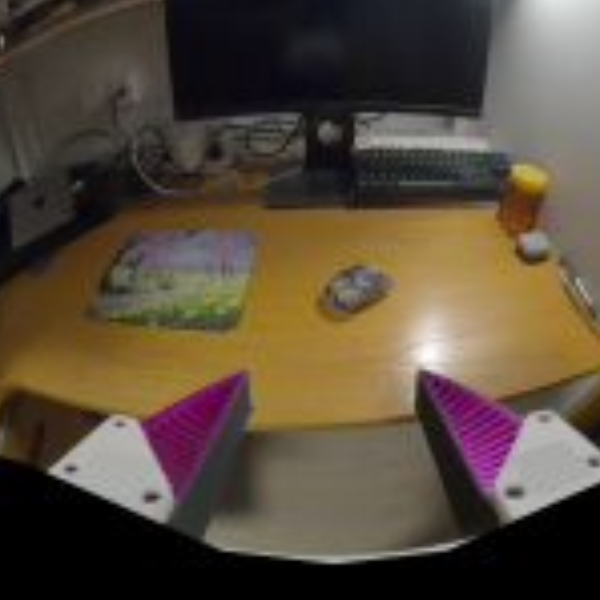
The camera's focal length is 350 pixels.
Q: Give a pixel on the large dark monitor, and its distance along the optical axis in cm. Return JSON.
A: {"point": [320, 26], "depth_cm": 42.7}
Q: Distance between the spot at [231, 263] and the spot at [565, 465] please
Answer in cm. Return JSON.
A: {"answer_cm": 52.8}
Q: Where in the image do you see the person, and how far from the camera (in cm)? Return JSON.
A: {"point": null, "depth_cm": null}
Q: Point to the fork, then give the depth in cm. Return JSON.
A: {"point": null, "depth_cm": null}
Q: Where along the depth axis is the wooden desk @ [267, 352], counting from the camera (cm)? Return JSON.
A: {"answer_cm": 44.3}
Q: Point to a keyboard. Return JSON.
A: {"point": [420, 175]}
